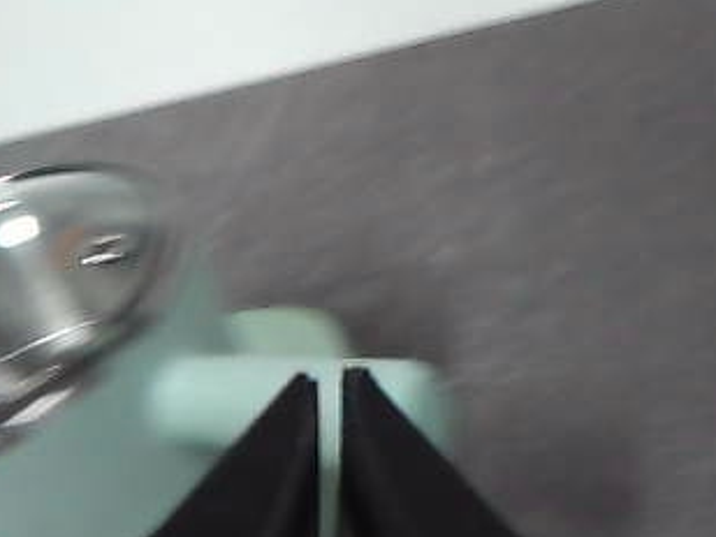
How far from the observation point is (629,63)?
0.628 m

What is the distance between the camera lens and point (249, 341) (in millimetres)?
413

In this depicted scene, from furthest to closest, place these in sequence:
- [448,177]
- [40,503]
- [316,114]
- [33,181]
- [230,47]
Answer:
[230,47] > [316,114] > [448,177] > [33,181] > [40,503]

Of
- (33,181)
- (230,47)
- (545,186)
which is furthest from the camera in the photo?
(230,47)

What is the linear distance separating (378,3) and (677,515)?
48.5 cm

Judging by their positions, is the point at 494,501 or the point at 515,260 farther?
the point at 515,260

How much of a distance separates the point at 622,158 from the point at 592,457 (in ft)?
0.669

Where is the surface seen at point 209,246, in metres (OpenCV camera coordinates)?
(-0.087, -0.013, 0.612)

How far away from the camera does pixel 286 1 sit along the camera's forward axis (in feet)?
2.506

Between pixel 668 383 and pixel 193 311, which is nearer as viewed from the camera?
pixel 193 311

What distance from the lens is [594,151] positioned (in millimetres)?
561

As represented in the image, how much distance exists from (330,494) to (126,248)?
0.200 m

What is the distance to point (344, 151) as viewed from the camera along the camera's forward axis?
0.653m

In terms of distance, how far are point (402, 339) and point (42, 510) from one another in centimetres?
22.1

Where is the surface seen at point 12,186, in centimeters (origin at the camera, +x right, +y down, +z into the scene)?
(-11.7, -2.8, 35.0)

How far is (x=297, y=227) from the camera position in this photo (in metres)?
0.597

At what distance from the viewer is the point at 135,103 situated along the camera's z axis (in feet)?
2.742

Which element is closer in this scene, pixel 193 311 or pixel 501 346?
pixel 193 311

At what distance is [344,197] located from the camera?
607mm

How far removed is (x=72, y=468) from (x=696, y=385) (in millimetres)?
235

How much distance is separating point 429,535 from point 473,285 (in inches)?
16.38

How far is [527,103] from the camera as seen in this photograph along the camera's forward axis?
627 mm

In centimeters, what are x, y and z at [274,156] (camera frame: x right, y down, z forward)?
(-5.5, -7.4, 68.2)
